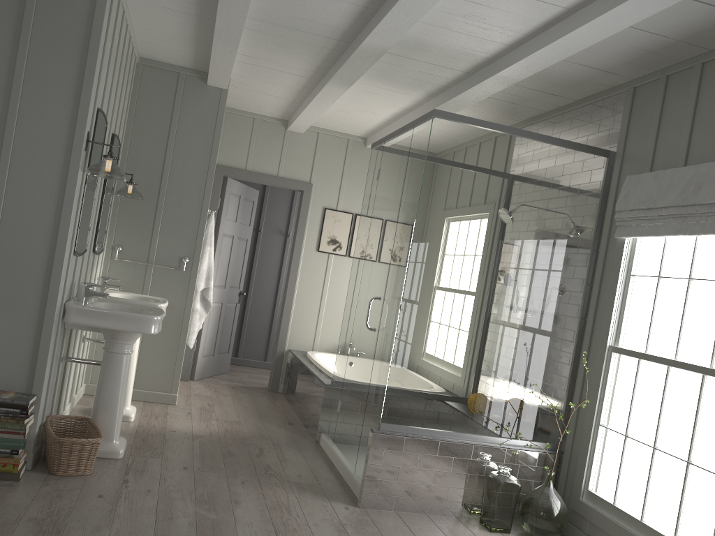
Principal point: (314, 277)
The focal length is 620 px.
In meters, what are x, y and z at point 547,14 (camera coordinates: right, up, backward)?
(1.17, 1.32, -3.10)

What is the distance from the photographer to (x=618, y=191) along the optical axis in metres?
3.73

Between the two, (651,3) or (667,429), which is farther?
(667,429)

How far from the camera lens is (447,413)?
12.2 feet

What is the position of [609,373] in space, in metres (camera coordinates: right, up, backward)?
(1.71, -0.56, -3.57)

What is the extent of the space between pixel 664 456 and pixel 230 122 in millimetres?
4729

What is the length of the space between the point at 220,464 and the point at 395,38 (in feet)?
9.13

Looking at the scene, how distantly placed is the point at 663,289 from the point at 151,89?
3.98 meters

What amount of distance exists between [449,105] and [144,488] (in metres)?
3.32

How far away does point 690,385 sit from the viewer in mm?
3007

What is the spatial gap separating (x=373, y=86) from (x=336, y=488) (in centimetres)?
294

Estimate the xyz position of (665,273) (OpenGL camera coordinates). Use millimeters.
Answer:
(1891, 24, -3326)

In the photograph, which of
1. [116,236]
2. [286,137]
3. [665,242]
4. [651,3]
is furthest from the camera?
[286,137]

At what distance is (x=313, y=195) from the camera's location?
21.0ft

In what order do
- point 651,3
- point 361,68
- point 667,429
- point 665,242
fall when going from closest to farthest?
point 651,3, point 667,429, point 665,242, point 361,68

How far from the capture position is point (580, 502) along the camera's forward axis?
3.59 meters

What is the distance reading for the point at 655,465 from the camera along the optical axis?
3.13 metres

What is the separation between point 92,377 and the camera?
5.05 meters

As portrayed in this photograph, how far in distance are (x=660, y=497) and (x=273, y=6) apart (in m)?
3.34

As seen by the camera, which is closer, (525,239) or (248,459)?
(525,239)

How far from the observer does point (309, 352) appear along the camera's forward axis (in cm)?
615

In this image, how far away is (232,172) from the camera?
620 centimetres

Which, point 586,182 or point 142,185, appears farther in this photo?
point 142,185
